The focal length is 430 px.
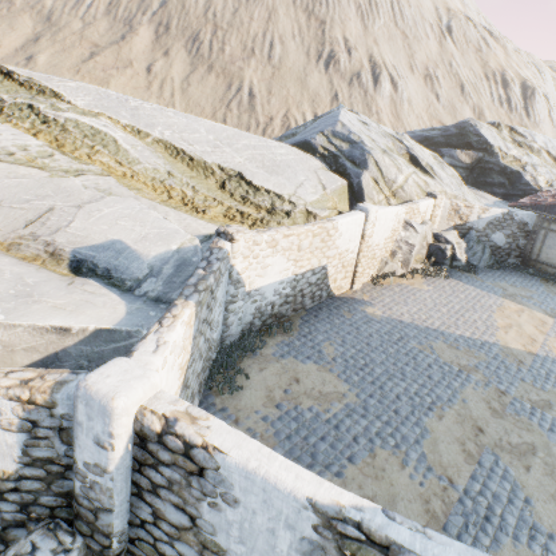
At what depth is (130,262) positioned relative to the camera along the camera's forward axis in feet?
29.0

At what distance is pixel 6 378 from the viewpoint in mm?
5450

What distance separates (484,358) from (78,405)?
11.5 m

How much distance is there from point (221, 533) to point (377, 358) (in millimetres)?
7847

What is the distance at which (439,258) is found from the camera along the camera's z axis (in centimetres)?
1929

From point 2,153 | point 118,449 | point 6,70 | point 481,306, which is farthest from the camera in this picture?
point 481,306

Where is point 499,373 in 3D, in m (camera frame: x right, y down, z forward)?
(6.51, 2.76, 12.23)

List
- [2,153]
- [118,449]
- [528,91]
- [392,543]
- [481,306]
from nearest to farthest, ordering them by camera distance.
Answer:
[392,543] → [118,449] → [2,153] → [481,306] → [528,91]

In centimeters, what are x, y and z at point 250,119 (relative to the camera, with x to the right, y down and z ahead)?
(-269, -1639, 4303)

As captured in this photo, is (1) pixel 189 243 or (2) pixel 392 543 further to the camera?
(1) pixel 189 243

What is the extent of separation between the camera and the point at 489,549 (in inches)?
291

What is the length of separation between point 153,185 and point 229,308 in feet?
17.7

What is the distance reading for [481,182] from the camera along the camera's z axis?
3151 cm

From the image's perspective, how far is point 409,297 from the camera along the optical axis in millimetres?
16226

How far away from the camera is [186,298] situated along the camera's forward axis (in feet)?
25.6

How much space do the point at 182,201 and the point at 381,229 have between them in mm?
7483

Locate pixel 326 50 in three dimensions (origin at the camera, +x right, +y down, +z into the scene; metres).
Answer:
(6.01, -27.95, 49.39)

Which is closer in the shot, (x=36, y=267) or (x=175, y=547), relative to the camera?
(x=175, y=547)

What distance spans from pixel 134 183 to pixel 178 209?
4.93 feet

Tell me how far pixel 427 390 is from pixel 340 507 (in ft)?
24.6

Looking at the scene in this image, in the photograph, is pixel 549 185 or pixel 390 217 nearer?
pixel 390 217

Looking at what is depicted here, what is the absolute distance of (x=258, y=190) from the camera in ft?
51.0

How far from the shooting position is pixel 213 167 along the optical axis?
15.3 metres
